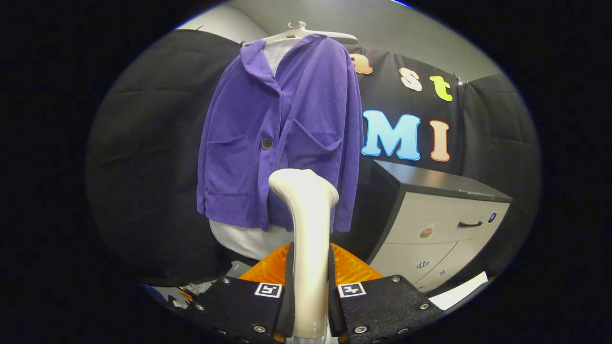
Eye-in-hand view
The camera depth at the point at x=239, y=179 is 12 in.
Measured from the camera, the point at x=256, y=248 sits behind the purple jacket seen at x=282, y=138 by 2 in.
The depth of the point at x=257, y=221 is 12 in.
The camera is separated from the point at x=382, y=154 by 30 in.
In this image, the depth of the point at x=275, y=111 is roughly 10 in.
The distance from the camera to the point at x=224, y=223 comes out to 12 in.
The point at x=275, y=111 and the purple jacket seen at x=282, y=138 are 3 in apart.
